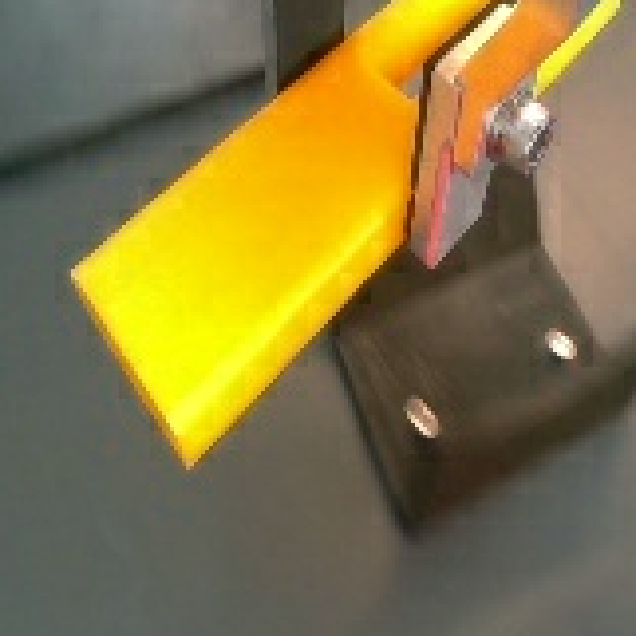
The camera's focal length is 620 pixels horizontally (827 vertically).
Work out how much farther pixel (227, 124) lies from the camera than pixel (385, 574) does. No need to be exact. Use a full sentence.
Measured from the camera, pixel (227, 124) sits behind pixel (385, 574) by 10 cm.
For pixel (365, 397) and pixel (448, 487), whose distance to the camera is larger? Use a full sentence.
Comparing pixel (448, 487) and pixel (365, 397), the more distant object is pixel (365, 397).
What's the distance to pixel (254, 152) from the camera position? No need to be exact. Use a full sentence.
The camera's distance to pixel (254, 152) comes out to 14 cm.
What distance separates pixel (333, 195) from the camera? No need to be exact. Use a full sentence.
Along the camera's viewing axis, pixel (333, 195) is 14 cm out.
Need depth of pixel (314, 140) from the camera. No need to be exact. Use a full sentence.
Along the camera's viewing axis, pixel (314, 140) is 14 cm out.
